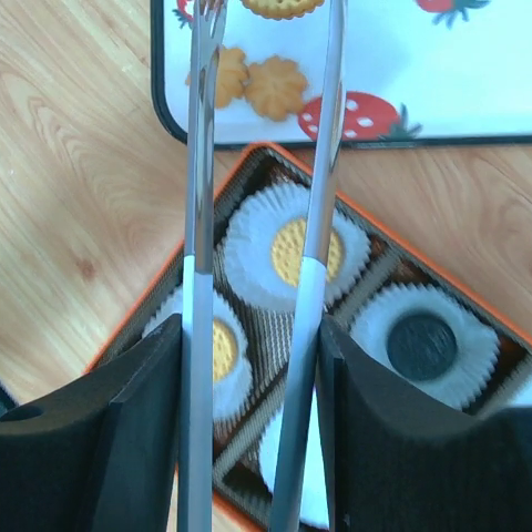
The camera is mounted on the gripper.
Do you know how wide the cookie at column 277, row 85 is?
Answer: The cookie at column 277, row 85: about 39 millimeters.
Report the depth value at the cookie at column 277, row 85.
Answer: It's 326 millimeters away.
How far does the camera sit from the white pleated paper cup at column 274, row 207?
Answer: Close to 323 millimeters.
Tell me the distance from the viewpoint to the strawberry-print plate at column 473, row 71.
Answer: About 311 millimeters from the camera.
